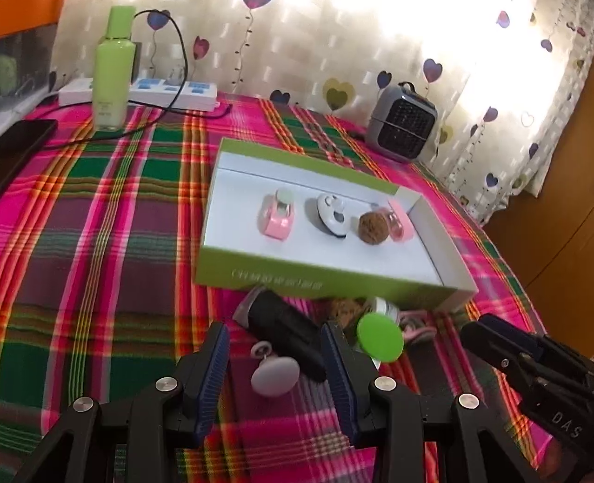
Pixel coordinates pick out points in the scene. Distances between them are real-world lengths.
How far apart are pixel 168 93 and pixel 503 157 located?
98.1 cm

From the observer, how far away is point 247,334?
16.2cm

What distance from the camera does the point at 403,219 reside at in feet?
0.94

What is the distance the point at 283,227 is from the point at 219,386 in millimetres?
148

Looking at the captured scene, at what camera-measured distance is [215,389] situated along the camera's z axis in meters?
0.08

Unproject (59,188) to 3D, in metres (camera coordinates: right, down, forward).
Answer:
(-0.205, -0.050, 0.183)

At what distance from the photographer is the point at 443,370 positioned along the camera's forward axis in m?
0.19

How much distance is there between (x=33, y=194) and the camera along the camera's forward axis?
166mm

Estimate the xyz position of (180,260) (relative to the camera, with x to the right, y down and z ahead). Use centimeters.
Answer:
(-7.8, 1.3, 18.2)

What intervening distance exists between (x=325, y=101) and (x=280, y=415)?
0.62 m

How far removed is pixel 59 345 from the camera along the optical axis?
109 mm

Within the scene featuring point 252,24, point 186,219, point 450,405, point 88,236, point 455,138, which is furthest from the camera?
point 455,138

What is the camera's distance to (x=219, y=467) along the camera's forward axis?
10.3cm

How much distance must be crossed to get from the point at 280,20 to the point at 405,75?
1.062ft

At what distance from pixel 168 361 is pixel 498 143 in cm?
105.5

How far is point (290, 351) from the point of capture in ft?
0.49

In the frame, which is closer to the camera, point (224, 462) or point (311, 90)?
point (224, 462)

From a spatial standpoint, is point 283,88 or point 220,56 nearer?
point 220,56

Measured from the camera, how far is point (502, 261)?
388 millimetres

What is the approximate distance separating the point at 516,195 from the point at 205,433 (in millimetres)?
1199

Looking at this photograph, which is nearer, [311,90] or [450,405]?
[450,405]

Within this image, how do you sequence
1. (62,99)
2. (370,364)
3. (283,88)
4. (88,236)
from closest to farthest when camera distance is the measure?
(370,364), (88,236), (62,99), (283,88)

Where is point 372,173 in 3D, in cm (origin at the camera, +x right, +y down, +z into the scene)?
(11.3, -10.1, 40.8)
